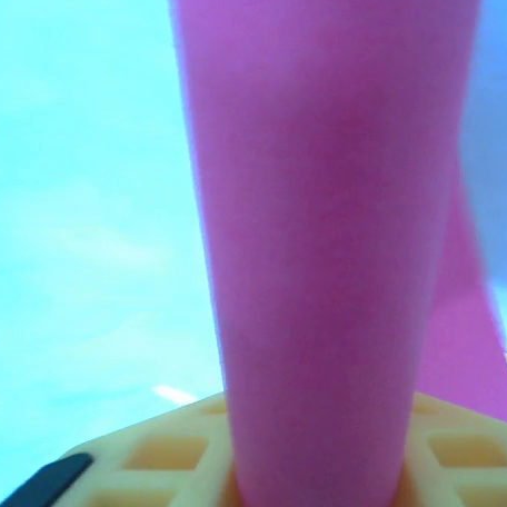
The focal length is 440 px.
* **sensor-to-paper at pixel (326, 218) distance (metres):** 0.042
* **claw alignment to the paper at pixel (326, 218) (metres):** 0.000 to the right / 0.056 up
